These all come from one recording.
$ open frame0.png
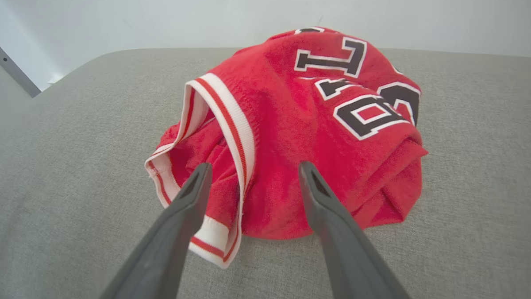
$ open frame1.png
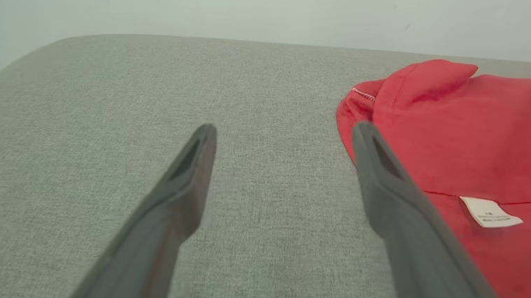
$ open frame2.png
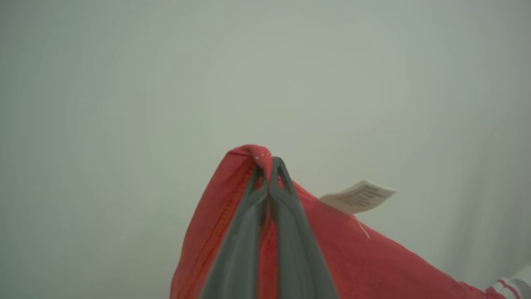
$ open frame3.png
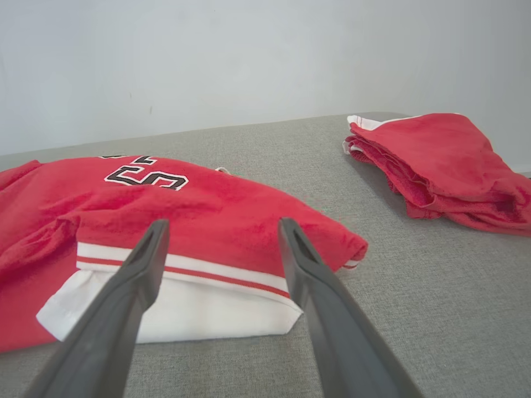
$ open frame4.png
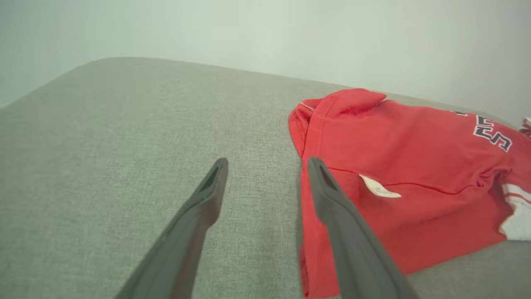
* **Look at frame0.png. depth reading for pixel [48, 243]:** 203 millimetres
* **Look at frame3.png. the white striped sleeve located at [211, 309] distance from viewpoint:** 170 millimetres
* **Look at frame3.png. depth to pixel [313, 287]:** 80 millimetres
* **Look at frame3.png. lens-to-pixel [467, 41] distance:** 604 millimetres
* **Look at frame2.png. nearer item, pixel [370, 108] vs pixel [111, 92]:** Pixel [111, 92]
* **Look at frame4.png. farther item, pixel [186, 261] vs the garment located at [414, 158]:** The garment located at [414, 158]
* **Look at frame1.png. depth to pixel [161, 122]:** 296 millimetres
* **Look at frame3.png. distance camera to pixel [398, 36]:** 580 millimetres
